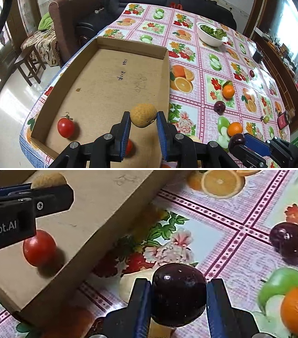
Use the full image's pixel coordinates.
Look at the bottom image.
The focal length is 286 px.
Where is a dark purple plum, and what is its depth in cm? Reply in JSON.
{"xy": [179, 294], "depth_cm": 11.1}
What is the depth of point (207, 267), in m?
0.224
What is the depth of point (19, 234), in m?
0.113
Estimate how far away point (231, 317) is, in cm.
8.7
